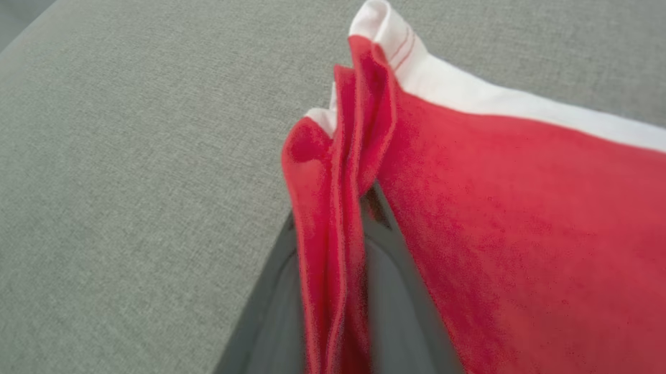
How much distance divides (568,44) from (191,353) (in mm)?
232

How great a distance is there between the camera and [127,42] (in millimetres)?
280

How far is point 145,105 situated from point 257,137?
0.315 feet

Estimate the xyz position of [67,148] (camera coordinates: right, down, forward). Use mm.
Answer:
(-177, -26, 236)

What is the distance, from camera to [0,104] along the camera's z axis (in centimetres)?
29.3

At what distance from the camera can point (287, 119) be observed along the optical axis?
0.19 metres

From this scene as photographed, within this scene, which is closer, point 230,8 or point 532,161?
point 532,161

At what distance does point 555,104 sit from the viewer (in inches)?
6.03

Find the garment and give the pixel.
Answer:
(334,204)

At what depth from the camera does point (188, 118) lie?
0.21m

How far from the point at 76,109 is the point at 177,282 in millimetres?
175

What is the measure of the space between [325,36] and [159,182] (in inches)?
5.24

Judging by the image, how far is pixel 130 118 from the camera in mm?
231

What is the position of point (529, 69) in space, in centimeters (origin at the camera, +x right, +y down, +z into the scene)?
(9.9, -5.9, 17.0)

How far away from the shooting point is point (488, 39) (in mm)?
187

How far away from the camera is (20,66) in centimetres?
31.6

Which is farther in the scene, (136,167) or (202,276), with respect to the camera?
(136,167)

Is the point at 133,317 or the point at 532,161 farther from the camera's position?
the point at 133,317
